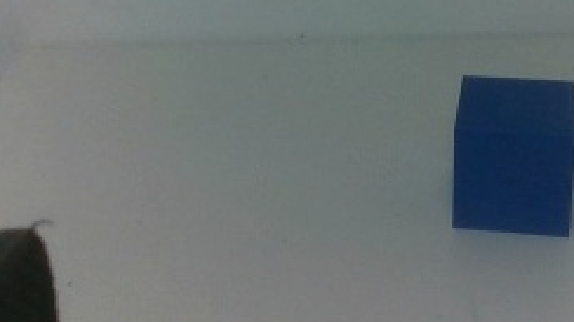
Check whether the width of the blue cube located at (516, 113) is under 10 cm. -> Yes
